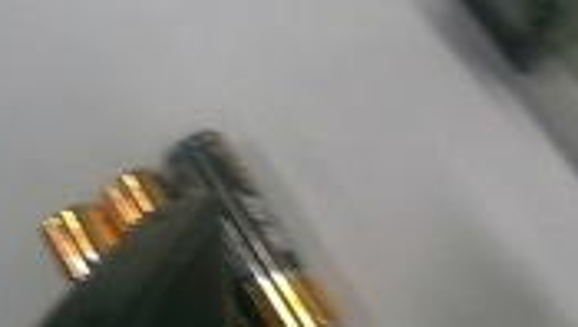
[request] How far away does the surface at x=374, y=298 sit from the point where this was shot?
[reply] 15.1 cm
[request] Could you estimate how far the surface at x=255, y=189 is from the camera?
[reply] 16.3 cm
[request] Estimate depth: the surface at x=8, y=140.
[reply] 17.7 cm
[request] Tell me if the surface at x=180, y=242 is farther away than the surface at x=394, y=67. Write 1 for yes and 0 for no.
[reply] 0
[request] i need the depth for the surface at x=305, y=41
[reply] 17.2 cm
